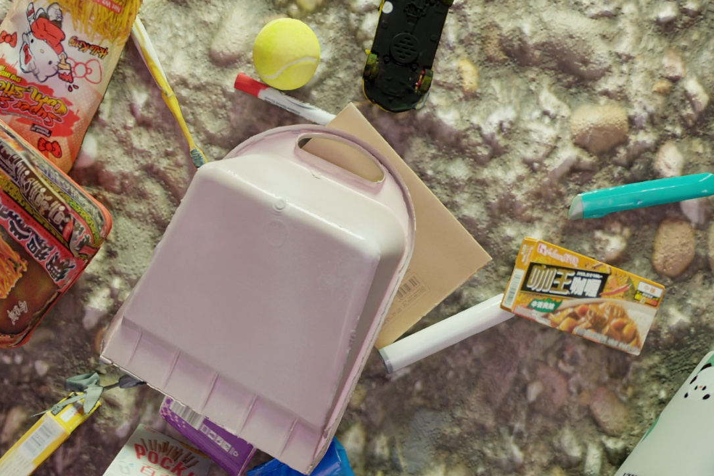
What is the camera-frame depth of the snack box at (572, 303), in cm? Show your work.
Edges: (512, 271), (652, 322)
Real span across the view ≈ 14.6 cm
Span in the image = √((652 − 512)² + (322 − 271)²) = 149 px
Focal length ≈ 610 px
Depth = focal length × real span / span in the image = 610 × 14.6 / 149 = 59.8 cm
